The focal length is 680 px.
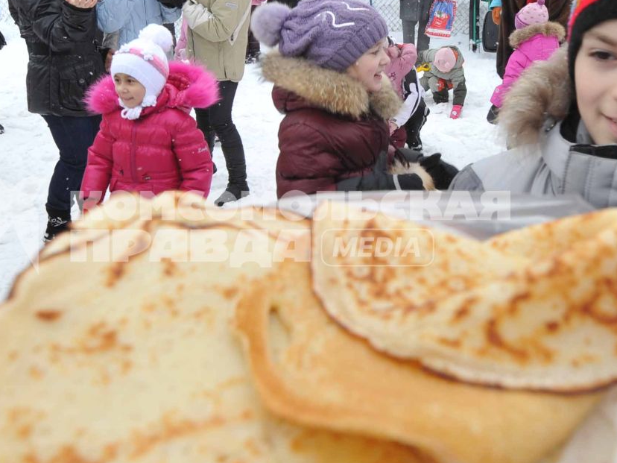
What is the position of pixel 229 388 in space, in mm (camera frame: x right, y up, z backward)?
(-68, -132, -572)

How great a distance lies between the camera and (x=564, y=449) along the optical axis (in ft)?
1.96

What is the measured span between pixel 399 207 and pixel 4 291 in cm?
383

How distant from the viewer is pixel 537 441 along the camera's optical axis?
0.56m

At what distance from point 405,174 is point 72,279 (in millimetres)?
1473

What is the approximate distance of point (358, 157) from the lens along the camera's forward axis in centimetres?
276

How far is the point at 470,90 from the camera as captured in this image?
885 centimetres

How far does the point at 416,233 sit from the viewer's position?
743 mm

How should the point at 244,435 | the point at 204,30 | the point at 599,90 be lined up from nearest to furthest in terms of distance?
the point at 244,435 → the point at 599,90 → the point at 204,30

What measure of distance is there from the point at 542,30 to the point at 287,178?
13.7ft

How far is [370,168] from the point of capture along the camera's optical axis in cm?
283

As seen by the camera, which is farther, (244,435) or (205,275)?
(205,275)

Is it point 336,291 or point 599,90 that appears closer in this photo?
point 336,291

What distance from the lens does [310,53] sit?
9.25ft

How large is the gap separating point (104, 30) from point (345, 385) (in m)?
5.30

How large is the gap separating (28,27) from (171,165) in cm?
197

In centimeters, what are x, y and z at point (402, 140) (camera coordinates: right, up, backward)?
(49, 49, -374)

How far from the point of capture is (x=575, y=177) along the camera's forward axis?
1.43 metres

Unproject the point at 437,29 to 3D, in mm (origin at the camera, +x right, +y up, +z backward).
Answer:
(1655, 2648, -9201)

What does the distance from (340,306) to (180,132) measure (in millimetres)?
3217

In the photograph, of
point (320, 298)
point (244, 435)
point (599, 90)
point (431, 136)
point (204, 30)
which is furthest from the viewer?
point (431, 136)

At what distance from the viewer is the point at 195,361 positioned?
59 cm
